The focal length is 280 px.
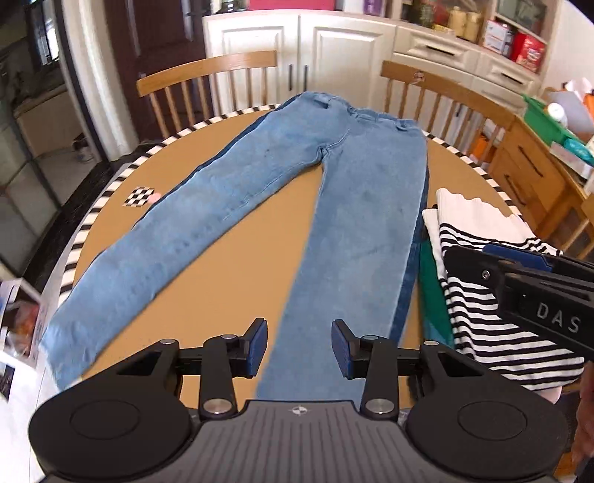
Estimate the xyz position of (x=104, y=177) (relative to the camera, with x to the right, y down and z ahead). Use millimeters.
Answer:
(-1591, -648, 1793)

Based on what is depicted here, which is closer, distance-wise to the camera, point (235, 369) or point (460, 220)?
point (235, 369)

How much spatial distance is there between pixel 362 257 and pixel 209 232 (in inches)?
8.83

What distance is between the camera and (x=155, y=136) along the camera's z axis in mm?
2023

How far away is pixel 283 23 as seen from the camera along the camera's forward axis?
91.9cm

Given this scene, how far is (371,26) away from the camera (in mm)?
894

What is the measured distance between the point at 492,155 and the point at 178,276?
1.371 m

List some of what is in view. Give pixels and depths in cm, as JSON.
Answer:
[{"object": "dark wooden door", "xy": [156, 45], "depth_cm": 135.7}, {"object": "round table", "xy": [229, 294], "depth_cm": 34.5}, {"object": "jeans", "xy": [345, 237], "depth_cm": 39.8}]

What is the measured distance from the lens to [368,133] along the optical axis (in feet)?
1.852

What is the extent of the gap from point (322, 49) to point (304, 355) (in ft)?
4.257

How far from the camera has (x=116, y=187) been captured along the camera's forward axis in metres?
0.483

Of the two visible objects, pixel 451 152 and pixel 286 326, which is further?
pixel 451 152

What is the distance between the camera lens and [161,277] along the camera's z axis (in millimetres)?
349

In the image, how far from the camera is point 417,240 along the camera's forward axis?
390 millimetres

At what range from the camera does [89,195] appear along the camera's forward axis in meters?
1.659

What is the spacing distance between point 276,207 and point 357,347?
0.363 meters

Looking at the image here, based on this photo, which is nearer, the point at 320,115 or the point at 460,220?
the point at 460,220

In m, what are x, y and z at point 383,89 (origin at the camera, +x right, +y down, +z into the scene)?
(0.424, -0.835, 1.153)
